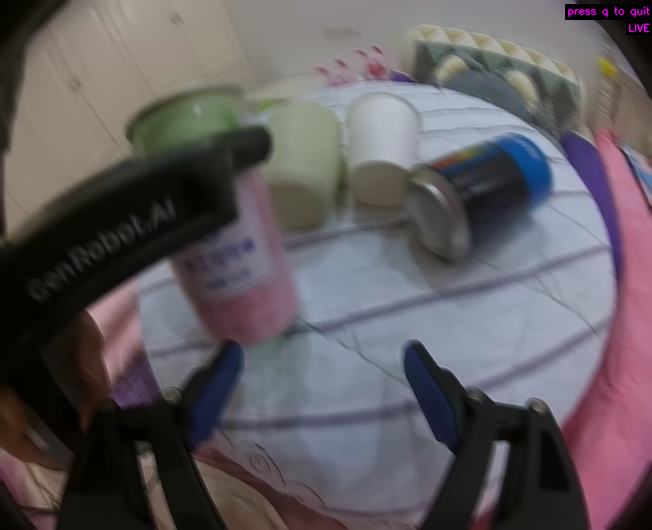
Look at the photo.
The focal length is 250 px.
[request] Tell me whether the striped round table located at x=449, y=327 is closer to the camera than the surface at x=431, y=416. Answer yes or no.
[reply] No
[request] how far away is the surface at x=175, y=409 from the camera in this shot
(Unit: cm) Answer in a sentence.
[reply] The camera sees the surface at x=175, y=409 at a depth of 6.4 centimetres.
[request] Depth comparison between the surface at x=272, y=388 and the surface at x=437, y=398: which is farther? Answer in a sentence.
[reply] Of the surface at x=272, y=388 and the surface at x=437, y=398, the more distant from the viewpoint is the surface at x=272, y=388.
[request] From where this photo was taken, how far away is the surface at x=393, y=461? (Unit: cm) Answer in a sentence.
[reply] The estimated depth of the surface at x=393, y=461 from the camera is 10.2 centimetres.
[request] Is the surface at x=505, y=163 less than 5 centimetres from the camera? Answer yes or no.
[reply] No
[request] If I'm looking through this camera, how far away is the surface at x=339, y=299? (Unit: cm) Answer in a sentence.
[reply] The depth of the surface at x=339, y=299 is 16.0 centimetres.
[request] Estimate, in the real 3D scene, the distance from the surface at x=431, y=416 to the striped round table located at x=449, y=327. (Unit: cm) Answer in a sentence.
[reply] Measured in 3D, the distance from the surface at x=431, y=416 to the striped round table located at x=449, y=327 is 6.7 centimetres.
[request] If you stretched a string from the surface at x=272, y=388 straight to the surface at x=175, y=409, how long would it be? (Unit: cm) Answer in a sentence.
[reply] The surface at x=272, y=388 and the surface at x=175, y=409 sit about 8.2 centimetres from each other.
